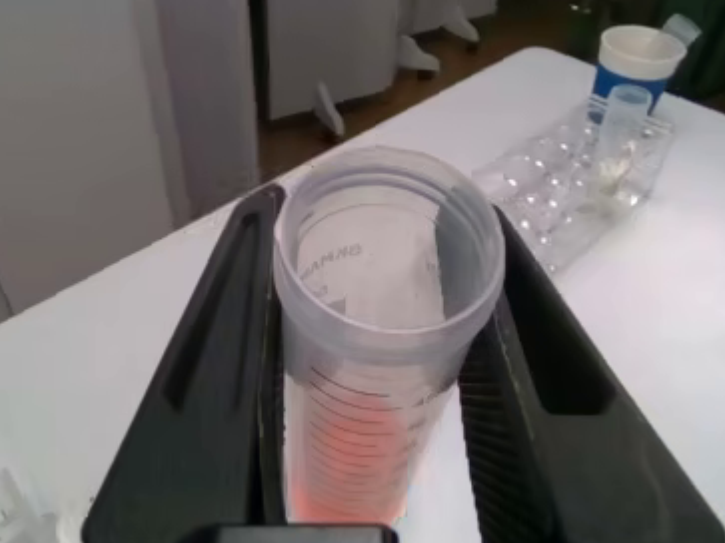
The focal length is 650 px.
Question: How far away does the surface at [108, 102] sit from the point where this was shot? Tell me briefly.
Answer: The camera is separated from the surface at [108, 102] by 0.977m.

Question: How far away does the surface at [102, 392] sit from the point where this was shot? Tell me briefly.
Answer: The camera is separated from the surface at [102, 392] by 0.430m.

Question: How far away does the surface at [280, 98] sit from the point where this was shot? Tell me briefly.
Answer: The camera is separated from the surface at [280, 98] by 1.797m.

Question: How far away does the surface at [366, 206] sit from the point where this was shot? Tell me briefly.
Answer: The camera is separated from the surface at [366, 206] by 0.106m.

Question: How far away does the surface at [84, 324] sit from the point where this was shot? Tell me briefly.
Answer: The camera is separated from the surface at [84, 324] by 0.466m.

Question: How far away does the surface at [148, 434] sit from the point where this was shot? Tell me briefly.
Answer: The camera is separated from the surface at [148, 434] by 0.074m.

